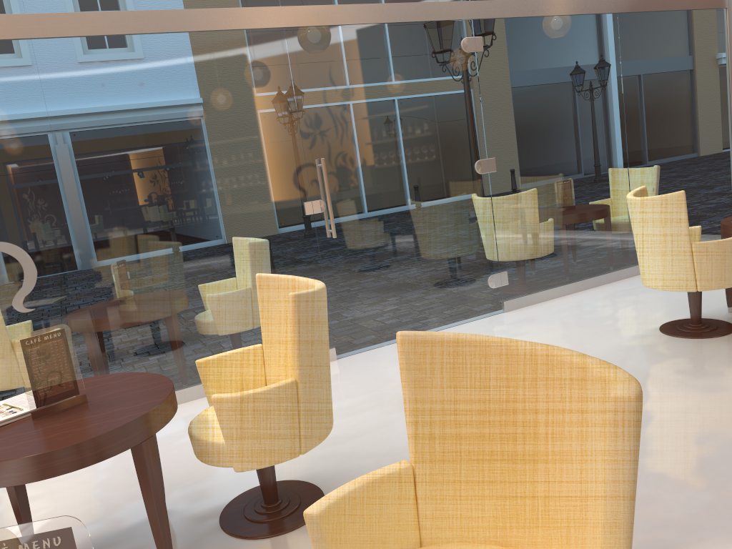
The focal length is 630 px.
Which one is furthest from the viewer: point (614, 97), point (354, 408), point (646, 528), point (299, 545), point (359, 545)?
point (614, 97)

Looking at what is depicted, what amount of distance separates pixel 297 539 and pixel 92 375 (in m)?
2.25

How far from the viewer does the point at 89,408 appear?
249cm

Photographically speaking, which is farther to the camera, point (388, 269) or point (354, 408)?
point (388, 269)

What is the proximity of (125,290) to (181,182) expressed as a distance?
0.82 metres

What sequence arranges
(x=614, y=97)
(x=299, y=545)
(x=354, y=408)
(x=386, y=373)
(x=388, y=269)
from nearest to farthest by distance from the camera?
(x=299, y=545) → (x=354, y=408) → (x=386, y=373) → (x=388, y=269) → (x=614, y=97)

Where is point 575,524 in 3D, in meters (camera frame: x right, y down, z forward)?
(0.47, 0.56, 1.42)

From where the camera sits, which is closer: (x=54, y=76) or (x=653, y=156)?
(x=54, y=76)

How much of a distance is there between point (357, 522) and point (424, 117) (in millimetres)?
4022

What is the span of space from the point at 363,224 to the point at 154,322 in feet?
5.63

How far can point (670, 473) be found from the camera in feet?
8.80

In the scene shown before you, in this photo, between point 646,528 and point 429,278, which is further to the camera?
point 429,278

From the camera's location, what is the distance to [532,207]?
18.6 ft

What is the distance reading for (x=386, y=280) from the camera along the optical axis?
5091 millimetres

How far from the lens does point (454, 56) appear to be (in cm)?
517

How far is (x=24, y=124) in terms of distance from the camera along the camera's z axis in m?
3.90

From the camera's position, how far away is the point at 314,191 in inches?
187

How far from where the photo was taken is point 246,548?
258 cm

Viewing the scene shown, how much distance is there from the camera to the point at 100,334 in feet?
13.8

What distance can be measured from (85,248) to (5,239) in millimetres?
454

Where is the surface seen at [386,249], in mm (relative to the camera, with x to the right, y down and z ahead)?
(163, -203, 5063)

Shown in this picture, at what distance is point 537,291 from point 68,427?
4.38 meters

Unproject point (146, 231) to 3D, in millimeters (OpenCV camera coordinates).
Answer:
(-1478, -286, 4262)
